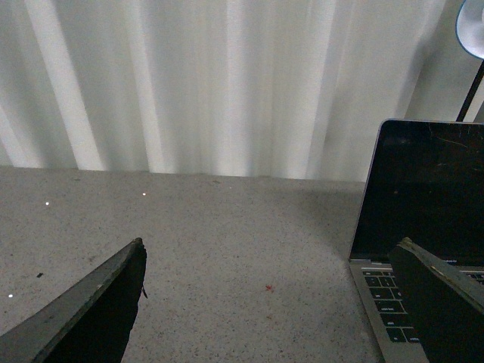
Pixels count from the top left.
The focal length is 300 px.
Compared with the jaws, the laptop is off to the right.
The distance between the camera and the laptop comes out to 374 mm.
